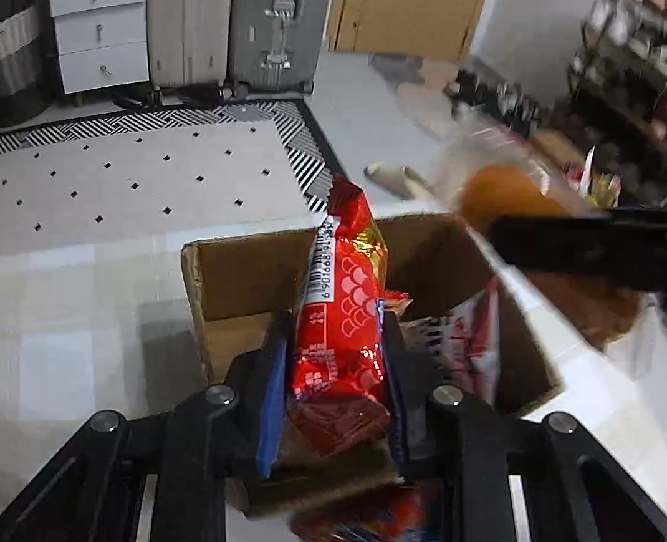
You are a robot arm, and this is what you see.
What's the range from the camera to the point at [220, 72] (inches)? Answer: 57.0 inches.
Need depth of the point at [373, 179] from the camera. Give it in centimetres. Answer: 142.6 centimetres.
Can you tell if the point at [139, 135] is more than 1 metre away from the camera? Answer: Yes.
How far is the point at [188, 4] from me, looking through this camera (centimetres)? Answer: 113.5 centimetres.
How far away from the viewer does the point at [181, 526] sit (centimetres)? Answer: 4.8 centimetres.
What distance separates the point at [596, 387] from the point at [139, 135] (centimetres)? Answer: 160.0 centimetres.
